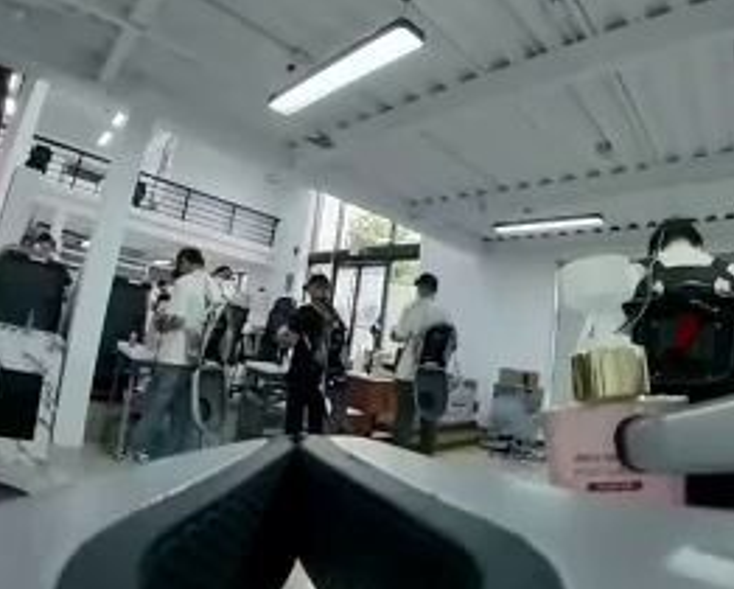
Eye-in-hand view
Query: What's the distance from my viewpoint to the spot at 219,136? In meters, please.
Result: 3.346
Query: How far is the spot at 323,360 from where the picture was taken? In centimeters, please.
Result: 346.2
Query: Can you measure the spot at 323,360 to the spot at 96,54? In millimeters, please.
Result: 3014
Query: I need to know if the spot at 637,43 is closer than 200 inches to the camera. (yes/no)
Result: Yes.
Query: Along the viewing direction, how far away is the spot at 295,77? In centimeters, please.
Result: 270.8
